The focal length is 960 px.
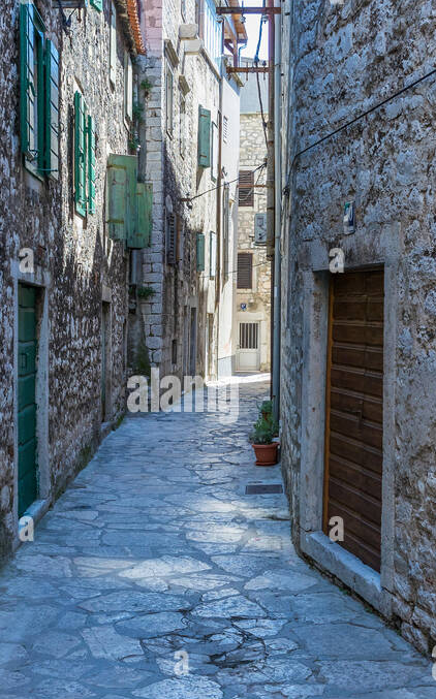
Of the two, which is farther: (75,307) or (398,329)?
(75,307)

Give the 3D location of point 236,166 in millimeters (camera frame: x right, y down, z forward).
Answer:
(600, -6231, 33828)

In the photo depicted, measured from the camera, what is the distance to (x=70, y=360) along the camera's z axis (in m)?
10.2

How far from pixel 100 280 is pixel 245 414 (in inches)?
208

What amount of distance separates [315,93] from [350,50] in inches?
35.0

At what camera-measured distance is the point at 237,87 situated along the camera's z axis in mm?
34326

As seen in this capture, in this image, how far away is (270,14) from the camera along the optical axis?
48.7ft

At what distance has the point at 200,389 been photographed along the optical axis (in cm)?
2350

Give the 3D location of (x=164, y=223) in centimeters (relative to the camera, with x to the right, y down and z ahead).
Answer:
(-103, -239, 1868)

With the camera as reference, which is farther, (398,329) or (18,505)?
(18,505)

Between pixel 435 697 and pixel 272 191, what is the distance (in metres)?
10.2

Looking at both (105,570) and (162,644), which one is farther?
(105,570)

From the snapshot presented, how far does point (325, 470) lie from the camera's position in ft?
22.5

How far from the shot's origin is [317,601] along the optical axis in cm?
589

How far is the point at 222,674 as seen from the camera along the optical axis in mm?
4606

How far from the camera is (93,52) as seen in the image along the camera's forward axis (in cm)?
1226

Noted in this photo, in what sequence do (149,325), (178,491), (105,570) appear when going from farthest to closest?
(149,325) > (178,491) > (105,570)

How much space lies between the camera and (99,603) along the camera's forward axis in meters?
5.69

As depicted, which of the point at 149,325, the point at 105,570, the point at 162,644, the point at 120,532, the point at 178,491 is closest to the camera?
the point at 162,644

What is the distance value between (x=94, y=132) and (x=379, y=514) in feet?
26.8

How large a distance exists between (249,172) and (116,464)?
82.5ft

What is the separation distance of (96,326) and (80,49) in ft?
11.1

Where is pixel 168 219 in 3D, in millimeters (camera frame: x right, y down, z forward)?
(-981, -2547, 19292)
